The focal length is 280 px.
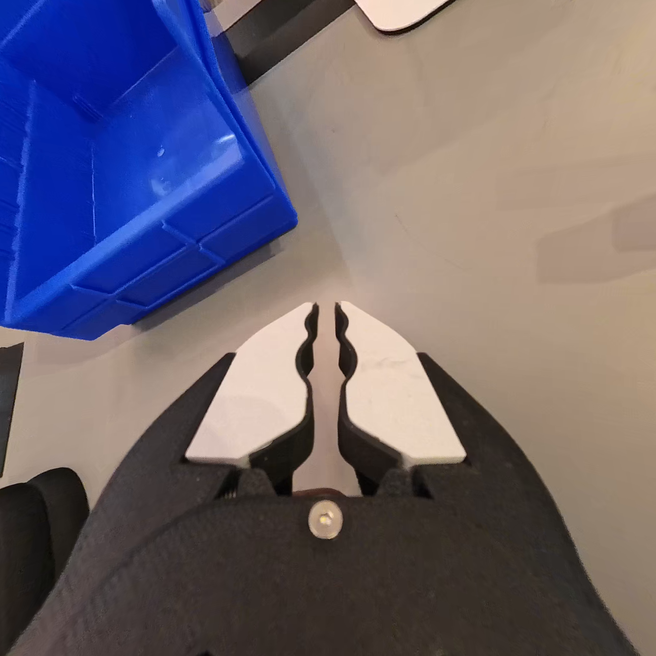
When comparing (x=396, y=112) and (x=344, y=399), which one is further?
(x=396, y=112)

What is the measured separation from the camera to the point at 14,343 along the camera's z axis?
329mm

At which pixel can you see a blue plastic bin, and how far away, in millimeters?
(177, 255), 175 millimeters

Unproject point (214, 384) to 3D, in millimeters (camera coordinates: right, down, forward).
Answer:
(-34, 17, 81)

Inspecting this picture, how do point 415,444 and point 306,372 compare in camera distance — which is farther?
point 306,372

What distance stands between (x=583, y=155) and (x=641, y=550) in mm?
188

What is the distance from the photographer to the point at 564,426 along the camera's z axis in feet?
0.414

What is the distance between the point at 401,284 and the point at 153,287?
0.564ft

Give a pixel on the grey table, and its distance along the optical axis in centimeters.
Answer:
[461,141], 18.0 centimeters

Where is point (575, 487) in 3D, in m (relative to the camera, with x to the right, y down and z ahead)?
(0.108, 0.070, 0.120)

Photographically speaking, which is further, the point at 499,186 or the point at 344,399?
the point at 499,186

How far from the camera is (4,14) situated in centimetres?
24.2

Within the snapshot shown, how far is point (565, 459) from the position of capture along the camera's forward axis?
123 millimetres

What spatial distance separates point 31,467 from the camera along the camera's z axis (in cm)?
25.9

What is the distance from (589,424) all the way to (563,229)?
99mm

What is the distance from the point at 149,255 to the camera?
0.557ft

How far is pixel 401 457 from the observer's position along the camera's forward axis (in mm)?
63

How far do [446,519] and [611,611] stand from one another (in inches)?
5.19

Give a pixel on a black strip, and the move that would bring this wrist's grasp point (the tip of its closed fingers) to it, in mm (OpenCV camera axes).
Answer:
(283, 39), offset (-45, -283, 137)

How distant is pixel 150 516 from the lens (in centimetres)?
5.3
